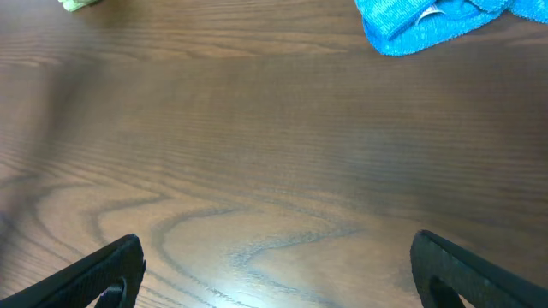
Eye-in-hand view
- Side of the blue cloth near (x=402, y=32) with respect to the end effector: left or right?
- My answer: right.
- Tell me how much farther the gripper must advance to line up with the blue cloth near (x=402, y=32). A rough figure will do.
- 21 centimetres forward.
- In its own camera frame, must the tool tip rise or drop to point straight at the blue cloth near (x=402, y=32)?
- Looks like up.
